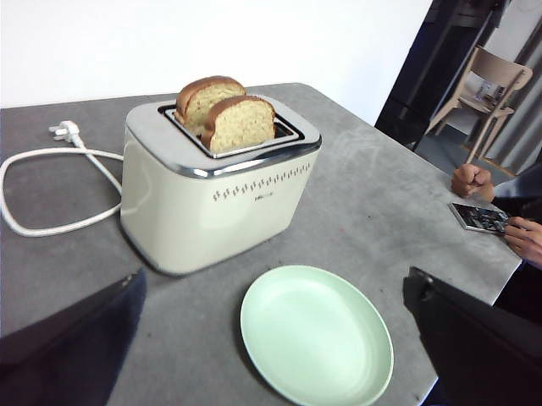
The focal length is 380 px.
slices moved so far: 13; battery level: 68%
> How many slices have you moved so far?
I have moved 13 slices so far.
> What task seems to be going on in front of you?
You seem to be handling bread at a toaster, with a plate set nearby.
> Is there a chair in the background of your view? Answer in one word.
Yes
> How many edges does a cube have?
A cube has twelve edges.
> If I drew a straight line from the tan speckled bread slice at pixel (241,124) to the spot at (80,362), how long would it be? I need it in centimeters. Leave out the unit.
38.9
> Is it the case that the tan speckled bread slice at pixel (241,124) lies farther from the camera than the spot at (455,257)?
no
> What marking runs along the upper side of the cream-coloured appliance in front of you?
A row of small slanted marks
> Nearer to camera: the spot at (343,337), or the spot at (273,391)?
spot at (273,391)
